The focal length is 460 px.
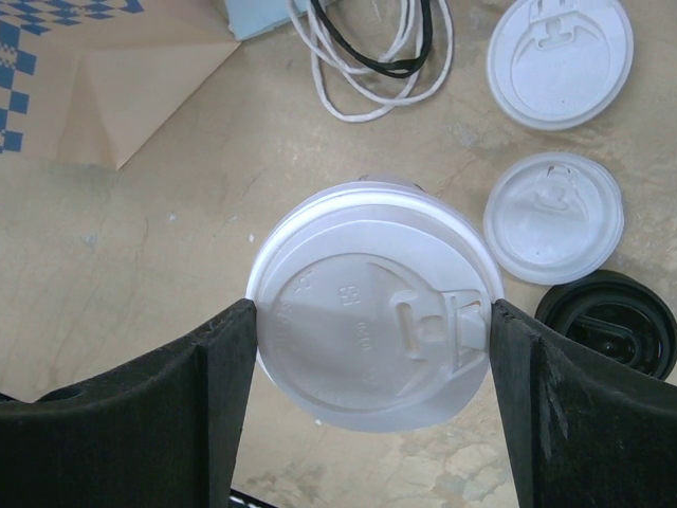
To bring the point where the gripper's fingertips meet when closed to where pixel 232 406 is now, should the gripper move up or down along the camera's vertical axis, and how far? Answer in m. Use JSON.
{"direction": "down", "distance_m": 0.022}

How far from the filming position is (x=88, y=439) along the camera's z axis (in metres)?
0.063

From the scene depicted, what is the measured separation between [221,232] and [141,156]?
0.092 m

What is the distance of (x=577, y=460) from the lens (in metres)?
0.079

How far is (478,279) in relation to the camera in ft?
0.444

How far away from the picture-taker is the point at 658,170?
0.298 m

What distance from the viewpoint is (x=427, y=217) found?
13.6 centimetres

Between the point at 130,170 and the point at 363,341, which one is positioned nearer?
the point at 363,341

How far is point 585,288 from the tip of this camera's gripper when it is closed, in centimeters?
21.5

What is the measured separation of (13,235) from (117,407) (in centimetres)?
44.9

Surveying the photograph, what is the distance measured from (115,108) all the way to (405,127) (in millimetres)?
227

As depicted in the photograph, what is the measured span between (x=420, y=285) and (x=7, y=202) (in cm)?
43.6

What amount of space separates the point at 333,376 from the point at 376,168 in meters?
0.222

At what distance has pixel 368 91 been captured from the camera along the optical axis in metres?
0.324

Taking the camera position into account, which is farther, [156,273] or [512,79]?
[156,273]

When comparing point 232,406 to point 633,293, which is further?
point 633,293

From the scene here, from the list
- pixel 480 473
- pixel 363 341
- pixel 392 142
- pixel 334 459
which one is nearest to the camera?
pixel 363 341

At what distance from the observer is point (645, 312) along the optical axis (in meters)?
0.275

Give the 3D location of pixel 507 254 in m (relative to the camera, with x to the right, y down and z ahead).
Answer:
(0.124, 0.000, 0.327)

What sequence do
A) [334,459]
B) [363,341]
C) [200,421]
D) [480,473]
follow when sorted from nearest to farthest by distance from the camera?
[200,421] < [363,341] < [480,473] < [334,459]

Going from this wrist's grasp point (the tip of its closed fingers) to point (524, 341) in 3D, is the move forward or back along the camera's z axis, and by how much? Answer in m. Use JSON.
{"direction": "back", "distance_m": 0.041}

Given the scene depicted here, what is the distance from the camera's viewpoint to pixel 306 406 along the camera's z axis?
157 mm

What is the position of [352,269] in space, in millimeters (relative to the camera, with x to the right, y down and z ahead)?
(5, 5, 139)

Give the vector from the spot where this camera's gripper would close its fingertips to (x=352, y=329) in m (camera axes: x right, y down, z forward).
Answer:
(-0.007, 0.006, -0.003)

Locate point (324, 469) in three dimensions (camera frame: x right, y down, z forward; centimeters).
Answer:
(-1.2, 18.8, 39.9)

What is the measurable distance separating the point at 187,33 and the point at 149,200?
135 millimetres

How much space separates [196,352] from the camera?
0.101m
